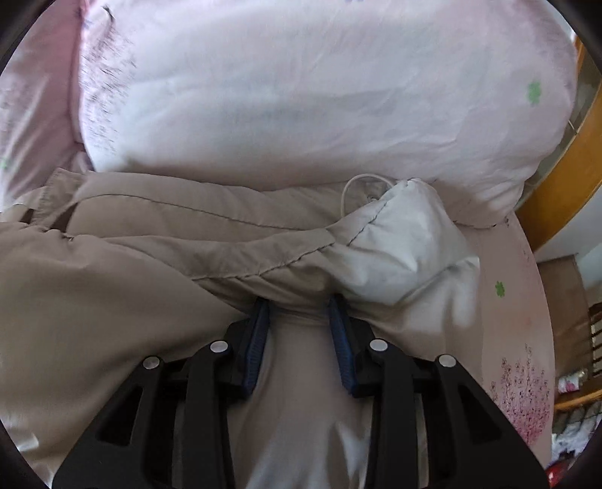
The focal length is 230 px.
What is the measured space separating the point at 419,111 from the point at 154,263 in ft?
0.49

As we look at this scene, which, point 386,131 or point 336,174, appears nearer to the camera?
point 386,131

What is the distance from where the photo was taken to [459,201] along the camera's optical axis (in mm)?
157

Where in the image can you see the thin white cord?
(363,175)

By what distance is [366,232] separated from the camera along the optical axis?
0.366 ft

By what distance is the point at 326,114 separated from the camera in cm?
10.5

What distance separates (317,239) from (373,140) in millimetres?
64

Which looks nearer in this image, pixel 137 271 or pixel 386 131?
pixel 137 271

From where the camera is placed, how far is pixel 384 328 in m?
0.11

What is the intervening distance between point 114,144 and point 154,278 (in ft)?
0.45

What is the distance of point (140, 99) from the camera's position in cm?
10.1

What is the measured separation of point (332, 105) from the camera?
0.331ft

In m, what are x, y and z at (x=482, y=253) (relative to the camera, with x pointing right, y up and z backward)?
(0.228, -0.007, -0.223)

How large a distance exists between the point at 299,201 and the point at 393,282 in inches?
2.70

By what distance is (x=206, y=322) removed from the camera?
0.09 m

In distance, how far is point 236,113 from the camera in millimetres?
107

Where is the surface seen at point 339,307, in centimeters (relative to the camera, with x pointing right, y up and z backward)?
(1.8, -2.7, -10.1)
